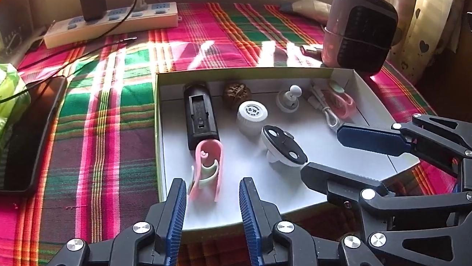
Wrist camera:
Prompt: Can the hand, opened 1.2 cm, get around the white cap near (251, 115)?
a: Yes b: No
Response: b

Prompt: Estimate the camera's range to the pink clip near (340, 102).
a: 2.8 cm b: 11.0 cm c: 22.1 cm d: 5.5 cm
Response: c

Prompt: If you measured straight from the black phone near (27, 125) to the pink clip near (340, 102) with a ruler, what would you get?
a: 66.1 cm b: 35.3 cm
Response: b

